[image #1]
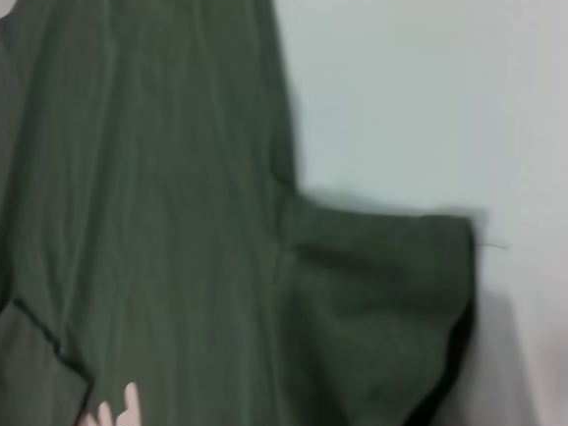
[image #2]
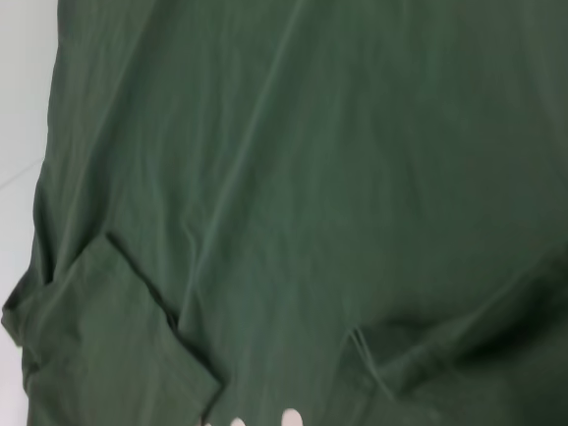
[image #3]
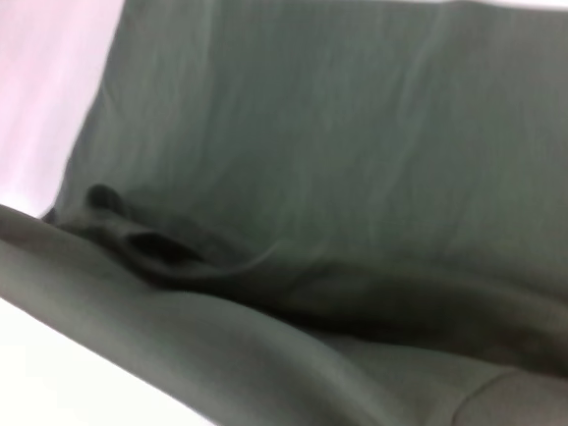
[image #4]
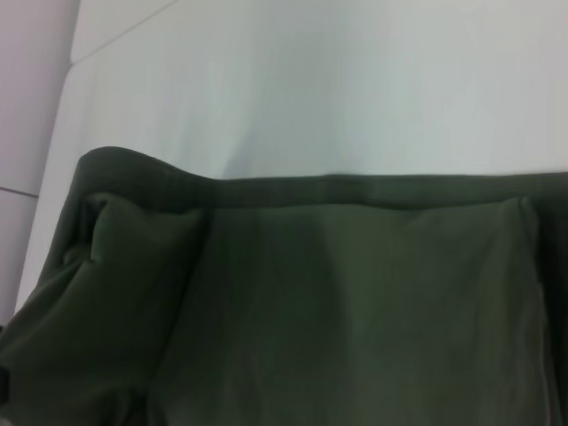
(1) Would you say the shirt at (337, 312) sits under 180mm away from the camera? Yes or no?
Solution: No.
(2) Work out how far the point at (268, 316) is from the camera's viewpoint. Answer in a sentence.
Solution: That's 398mm.
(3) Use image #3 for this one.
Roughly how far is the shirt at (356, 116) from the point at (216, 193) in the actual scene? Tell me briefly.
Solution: 130mm
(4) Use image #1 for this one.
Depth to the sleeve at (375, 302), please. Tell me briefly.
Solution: Approximately 241mm.
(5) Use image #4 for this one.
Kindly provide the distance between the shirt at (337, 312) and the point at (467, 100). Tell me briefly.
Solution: Around 140mm.
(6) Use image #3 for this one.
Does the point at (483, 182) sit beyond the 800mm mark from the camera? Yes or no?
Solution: No.
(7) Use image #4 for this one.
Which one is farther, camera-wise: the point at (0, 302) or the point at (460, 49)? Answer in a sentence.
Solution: The point at (0, 302) is the farther one.
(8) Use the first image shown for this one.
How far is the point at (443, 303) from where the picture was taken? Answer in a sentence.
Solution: It's about 225mm away.
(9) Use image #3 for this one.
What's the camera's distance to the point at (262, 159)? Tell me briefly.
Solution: 462mm, roughly.
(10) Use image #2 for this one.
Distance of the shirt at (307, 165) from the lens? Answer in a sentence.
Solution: Its depth is about 305mm.
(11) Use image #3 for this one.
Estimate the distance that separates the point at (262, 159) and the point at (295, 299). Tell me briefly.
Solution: Best guess: 117mm.
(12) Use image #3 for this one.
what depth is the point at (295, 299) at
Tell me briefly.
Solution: Around 409mm.
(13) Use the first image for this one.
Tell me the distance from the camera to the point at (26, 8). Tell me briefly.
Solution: Close to 625mm.
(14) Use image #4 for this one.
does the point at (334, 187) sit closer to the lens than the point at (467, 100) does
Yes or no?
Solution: No.
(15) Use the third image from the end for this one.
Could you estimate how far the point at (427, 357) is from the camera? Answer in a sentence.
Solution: It's roughly 231mm from the lens.
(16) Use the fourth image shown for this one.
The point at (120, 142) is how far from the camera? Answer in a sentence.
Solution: The point at (120, 142) sits about 680mm away.
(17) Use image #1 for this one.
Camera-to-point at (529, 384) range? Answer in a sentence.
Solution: Its depth is about 203mm.
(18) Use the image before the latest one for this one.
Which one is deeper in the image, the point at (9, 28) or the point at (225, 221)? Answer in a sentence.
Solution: The point at (9, 28), it's more distant.
